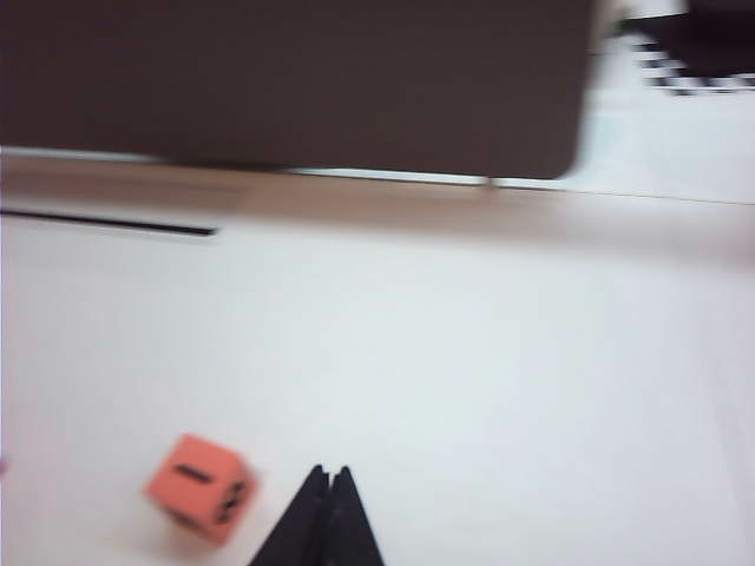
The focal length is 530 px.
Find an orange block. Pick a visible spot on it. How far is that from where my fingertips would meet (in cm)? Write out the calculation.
Where the fingertips would meet: at (334, 490), depth ≈ 9.6 cm
Orange block: at (201, 486), depth ≈ 36.9 cm
Forward = object depth - fingertip depth = 36.9 - 9.6 = 27.3 cm
Right of the fingertips ≈ -11.6 cm
Down from the fingertips ≈ 10.3 cm
Total distance = sqrt(forward^2 + right^2 + down^2) = sqrt(27.3^2 + (-11.6)^2 + 10.3^2) = 31.4 cm
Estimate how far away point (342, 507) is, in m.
0.086
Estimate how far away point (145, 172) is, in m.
0.771
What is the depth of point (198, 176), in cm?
75.2
